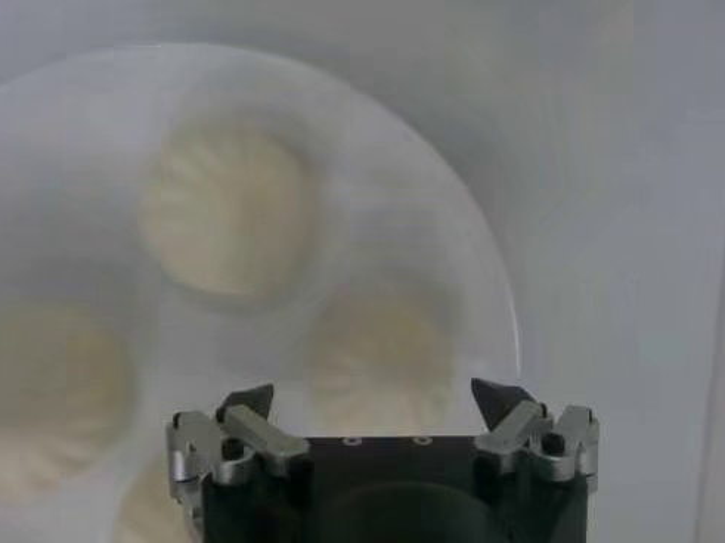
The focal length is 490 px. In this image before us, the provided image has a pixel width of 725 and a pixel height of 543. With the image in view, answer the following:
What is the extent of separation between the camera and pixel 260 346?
242 mm

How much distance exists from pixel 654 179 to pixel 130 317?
0.338 metres

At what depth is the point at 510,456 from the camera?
151 mm

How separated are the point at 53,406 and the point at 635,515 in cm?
36.3

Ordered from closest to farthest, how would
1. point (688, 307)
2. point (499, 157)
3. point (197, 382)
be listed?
1. point (197, 382)
2. point (499, 157)
3. point (688, 307)

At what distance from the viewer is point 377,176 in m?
0.251

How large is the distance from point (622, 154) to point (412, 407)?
21.9cm

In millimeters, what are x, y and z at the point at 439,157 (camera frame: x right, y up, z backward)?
(39, 58, -250)

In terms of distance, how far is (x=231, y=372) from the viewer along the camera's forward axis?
0.778ft

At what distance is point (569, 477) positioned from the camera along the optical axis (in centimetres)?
14.8

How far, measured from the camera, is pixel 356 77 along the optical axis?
0.870ft

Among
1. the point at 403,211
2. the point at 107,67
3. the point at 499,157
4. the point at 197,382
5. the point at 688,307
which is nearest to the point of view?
the point at 107,67

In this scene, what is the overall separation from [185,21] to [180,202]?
90 millimetres

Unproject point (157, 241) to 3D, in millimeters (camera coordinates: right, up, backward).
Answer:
(-96, 14, -226)

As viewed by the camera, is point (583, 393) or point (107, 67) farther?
point (583, 393)

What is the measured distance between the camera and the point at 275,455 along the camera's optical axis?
0.145 meters

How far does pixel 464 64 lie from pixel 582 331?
7.14 inches

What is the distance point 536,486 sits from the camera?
14.6 centimetres

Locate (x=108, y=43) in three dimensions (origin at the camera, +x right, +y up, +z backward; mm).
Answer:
(-119, 106, -224)

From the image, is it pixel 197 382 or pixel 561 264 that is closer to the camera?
pixel 197 382

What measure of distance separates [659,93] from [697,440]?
0.811ft

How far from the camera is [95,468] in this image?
213mm

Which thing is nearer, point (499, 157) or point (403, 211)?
point (403, 211)
